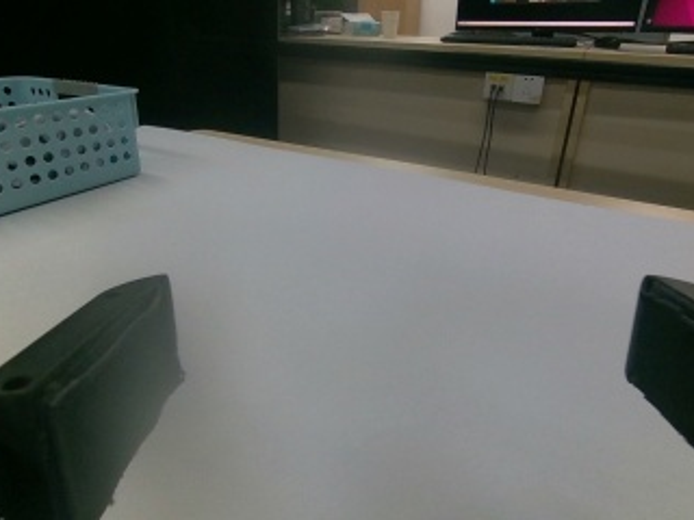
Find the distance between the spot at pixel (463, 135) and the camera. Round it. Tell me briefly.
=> Roughly 1.5 metres.
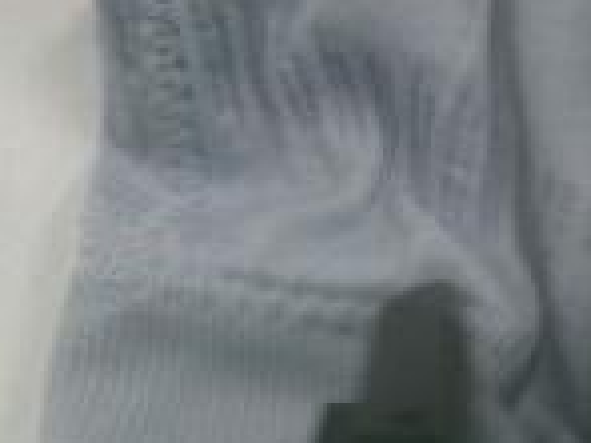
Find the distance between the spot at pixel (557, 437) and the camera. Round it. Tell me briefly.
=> Roughly 0.1 metres.
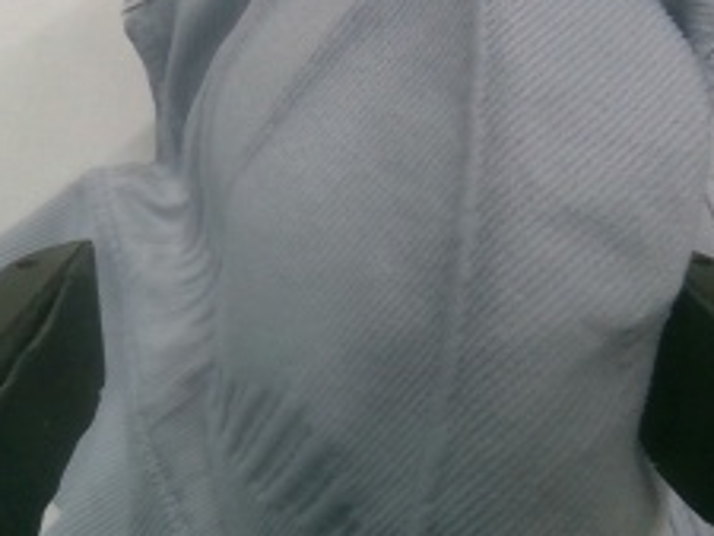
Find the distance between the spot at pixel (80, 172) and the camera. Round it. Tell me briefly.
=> Roughly 0.2 metres.
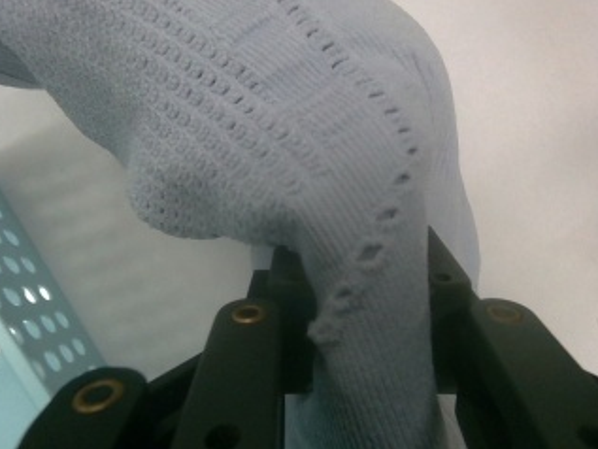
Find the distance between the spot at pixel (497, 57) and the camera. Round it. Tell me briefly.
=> Roughly 0.3 metres.
